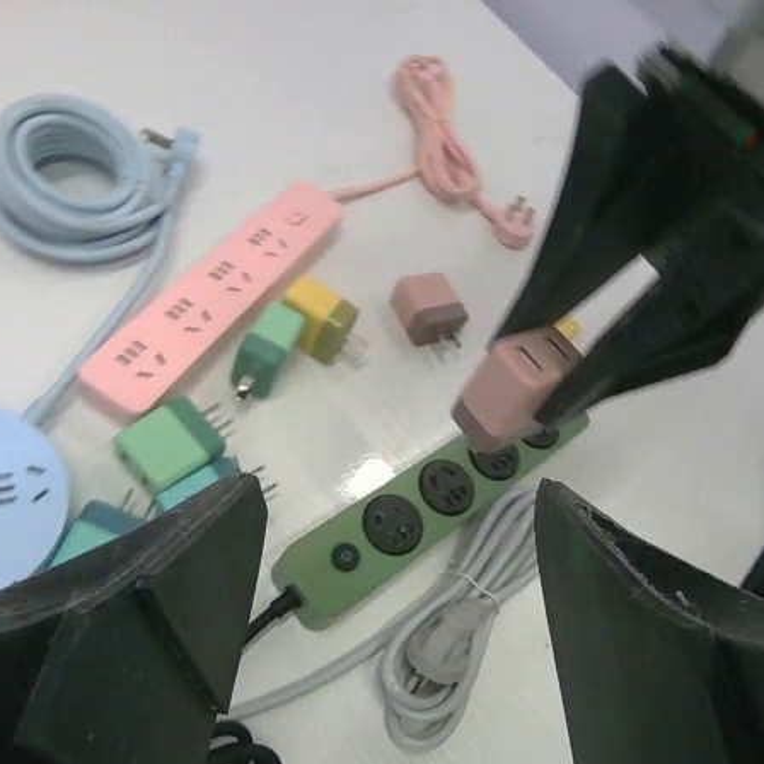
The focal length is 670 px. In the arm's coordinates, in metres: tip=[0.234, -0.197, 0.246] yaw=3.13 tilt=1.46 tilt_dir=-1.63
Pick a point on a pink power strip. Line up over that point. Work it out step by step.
Pink power strip: pixel (149, 353)
Where the gripper would land: (233, 678)
Offset right in the image ≈ -0.076 m
Offset up in the image ≈ 0.163 m
Image right, in the arm's axes = (cos(yaw), sin(yaw)) = (cos(3.13), sin(3.13)) = (-1.000, 0.012)
Image up, in the arm's axes = (-sin(yaw), cos(yaw)) = (-0.012, -1.000)
Move = offset right × image right + offset up × image up = -0.076 × (-1.000, 0.012) + 0.163 × (-0.012, -1.000) = (0.074, -0.164) m
New position = tip + move = (0.234, -0.197) + (0.074, -0.164) = (0.308, -0.361) m
Distance to move = √(0.074² + (-0.164)²) = 0.180 m
Lined up before the move (within 0.02 m)? 0.180 ≥ 0.02, so no
